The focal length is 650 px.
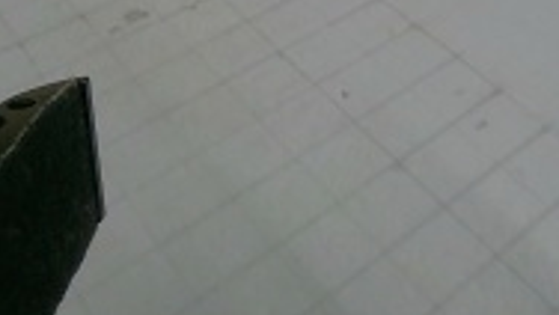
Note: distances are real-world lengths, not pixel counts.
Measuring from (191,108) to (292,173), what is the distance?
0.040 metres

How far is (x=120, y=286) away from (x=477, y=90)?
126 mm

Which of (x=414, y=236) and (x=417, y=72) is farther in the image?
(x=417, y=72)

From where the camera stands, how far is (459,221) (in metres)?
0.182

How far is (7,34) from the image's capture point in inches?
8.86

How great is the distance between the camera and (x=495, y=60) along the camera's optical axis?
21.9cm

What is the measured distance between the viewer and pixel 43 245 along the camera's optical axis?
3.32 inches

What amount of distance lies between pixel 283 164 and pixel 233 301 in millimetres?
44

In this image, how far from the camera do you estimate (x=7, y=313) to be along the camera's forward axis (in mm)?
76

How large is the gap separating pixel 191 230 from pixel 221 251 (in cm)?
1.0

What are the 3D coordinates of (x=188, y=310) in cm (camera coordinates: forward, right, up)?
(16.7, -2.2, -3.8)

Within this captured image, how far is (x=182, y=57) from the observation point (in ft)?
0.717

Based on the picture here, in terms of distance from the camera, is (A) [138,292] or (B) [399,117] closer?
(A) [138,292]

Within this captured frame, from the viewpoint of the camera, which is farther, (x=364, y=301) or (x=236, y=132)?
(x=236, y=132)

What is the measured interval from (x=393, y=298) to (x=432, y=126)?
0.194 ft

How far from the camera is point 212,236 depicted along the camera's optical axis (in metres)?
0.179

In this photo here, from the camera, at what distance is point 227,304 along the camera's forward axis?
168mm

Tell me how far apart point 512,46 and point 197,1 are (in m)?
0.115

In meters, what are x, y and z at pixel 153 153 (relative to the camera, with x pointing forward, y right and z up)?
(0.195, -0.038, 0.002)

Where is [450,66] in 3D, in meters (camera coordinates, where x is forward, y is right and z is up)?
(0.217, 0.058, 0.031)

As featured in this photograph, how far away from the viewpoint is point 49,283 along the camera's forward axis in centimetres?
8.5
